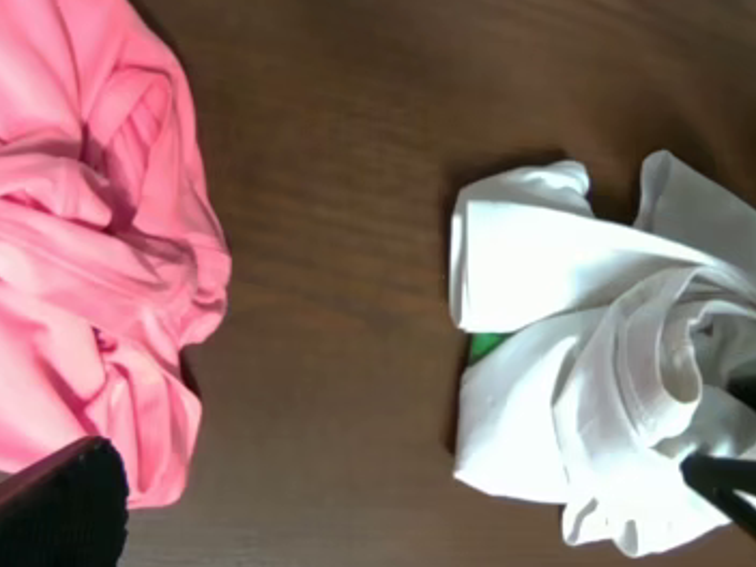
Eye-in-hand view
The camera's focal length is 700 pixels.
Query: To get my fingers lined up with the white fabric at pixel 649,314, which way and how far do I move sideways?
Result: Right: 0.095m.
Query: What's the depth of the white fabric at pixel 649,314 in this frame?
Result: 0.321m.
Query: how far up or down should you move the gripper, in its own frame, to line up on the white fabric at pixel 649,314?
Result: Down: 0.107m.
